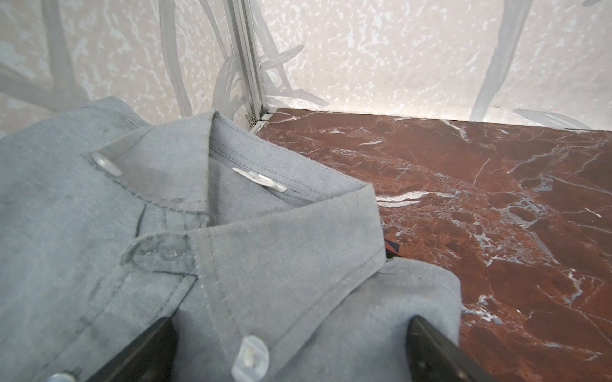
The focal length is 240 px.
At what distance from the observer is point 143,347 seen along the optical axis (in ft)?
0.234

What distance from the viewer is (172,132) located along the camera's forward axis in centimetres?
14.8

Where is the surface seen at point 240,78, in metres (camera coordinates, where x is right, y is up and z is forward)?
(-0.126, 0.201, 0.451)

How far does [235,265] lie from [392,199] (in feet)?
0.706

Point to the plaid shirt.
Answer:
(390, 248)

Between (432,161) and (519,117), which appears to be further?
(519,117)

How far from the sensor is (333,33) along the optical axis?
1.279 feet

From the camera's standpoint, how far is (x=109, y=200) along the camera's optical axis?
11.1 cm

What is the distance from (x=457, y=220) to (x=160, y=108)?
374mm

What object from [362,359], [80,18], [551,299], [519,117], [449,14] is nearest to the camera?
[362,359]

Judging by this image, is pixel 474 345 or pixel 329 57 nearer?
pixel 474 345

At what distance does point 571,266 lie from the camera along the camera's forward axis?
0.655 feet

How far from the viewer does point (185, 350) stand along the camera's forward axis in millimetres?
83

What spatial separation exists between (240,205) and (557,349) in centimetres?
22.0

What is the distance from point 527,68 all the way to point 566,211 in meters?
0.212

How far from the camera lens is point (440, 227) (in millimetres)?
234

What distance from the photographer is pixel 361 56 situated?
15.64 inches

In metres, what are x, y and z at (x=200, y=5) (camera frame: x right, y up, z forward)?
(-0.156, 0.256, 0.345)
